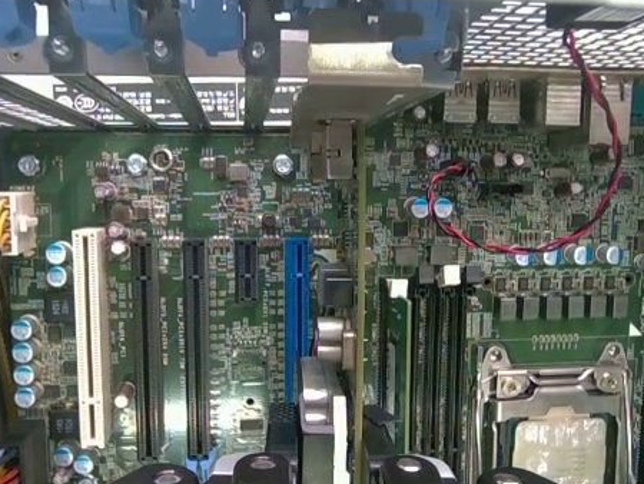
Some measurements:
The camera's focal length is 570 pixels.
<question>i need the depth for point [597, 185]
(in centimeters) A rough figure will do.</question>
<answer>27 centimeters</answer>
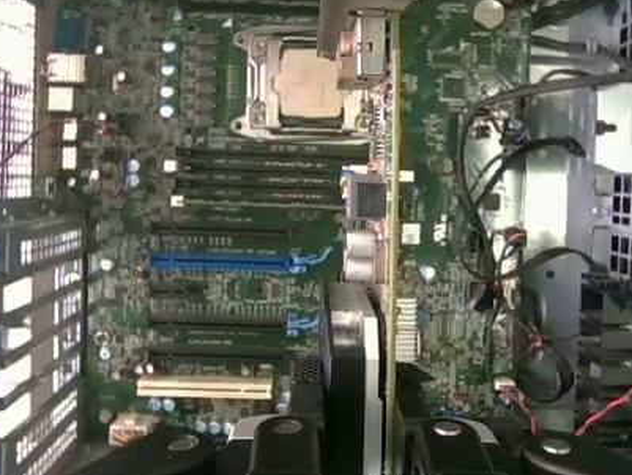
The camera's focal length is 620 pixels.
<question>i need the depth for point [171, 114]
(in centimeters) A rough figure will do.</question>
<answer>39 centimeters</answer>
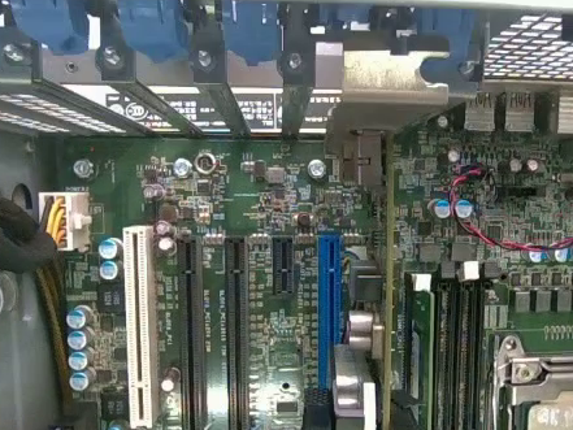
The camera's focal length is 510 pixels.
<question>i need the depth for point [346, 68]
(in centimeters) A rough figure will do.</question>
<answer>12 centimeters</answer>
